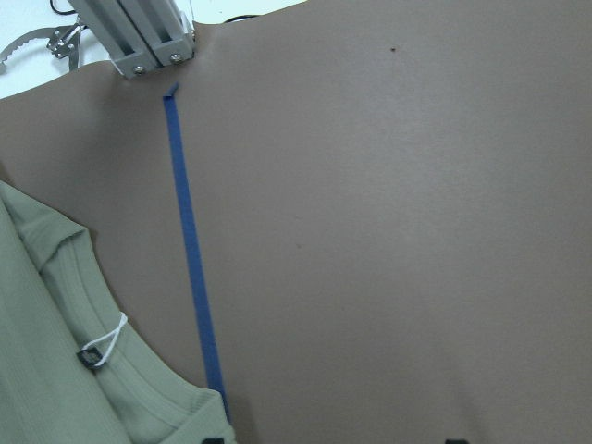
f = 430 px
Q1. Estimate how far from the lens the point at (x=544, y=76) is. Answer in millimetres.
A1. I'd estimate 308 mm.

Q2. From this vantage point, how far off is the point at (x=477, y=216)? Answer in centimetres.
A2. I'd say 27.8 cm.

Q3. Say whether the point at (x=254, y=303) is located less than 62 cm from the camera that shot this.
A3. yes

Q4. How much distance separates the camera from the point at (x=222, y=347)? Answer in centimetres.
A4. About 27.4 cm from the camera.

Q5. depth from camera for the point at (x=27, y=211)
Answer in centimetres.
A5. I'd estimate 33.7 cm.

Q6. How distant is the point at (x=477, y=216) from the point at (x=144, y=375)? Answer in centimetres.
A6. 23.8 cm or so.

